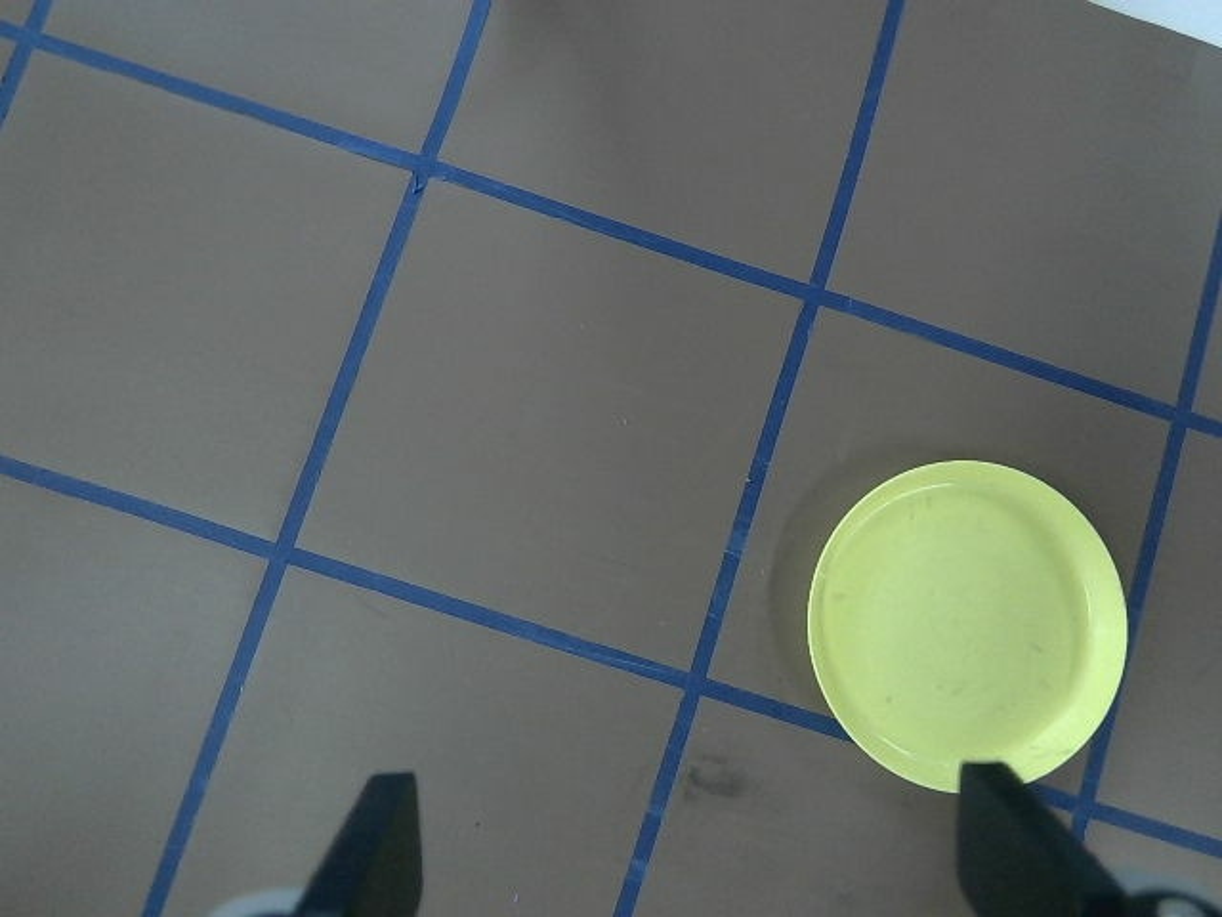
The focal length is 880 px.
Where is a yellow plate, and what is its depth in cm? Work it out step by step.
Location: (965, 621)
Edge pixels: (809, 644), (1123, 603)
Apparent span = sqrt((1123 - 809)^2 + (644 - 603)^2) = 317 px
Real span ≈ 18.3 cm
Depth = focal length * real span / apparent span = 880 * 18.3 / 317 = 50.8 cm
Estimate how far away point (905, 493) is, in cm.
50.9
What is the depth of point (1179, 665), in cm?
51.6
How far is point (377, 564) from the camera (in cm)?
49.6
